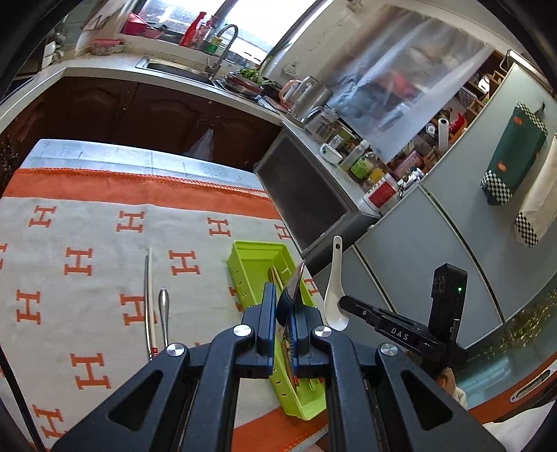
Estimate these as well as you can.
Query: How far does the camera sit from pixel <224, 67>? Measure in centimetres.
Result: 101.2
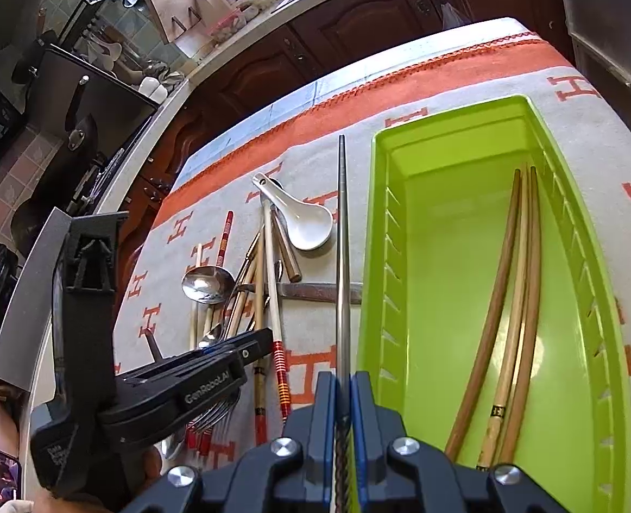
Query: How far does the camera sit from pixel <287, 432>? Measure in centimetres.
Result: 8.5
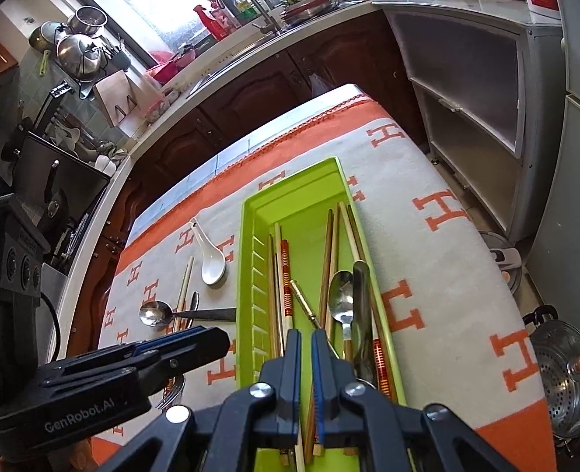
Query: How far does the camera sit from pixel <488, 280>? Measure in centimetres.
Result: 16.3
